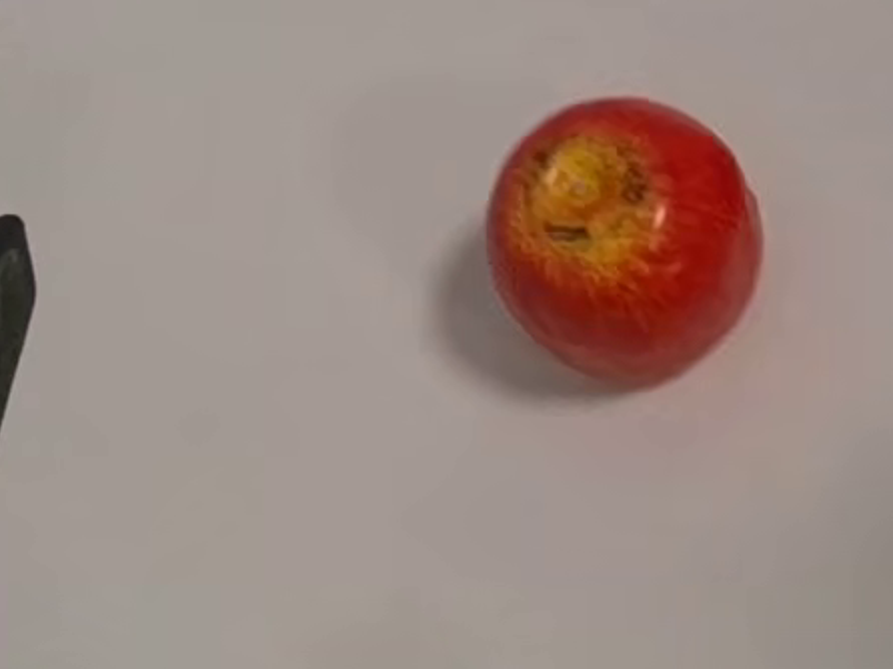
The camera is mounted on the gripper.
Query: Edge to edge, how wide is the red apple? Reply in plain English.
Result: Width-wise, the red apple comes in at 0.079 m.
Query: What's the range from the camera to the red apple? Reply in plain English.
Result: Measured from the camera, the red apple is 0.344 m away.
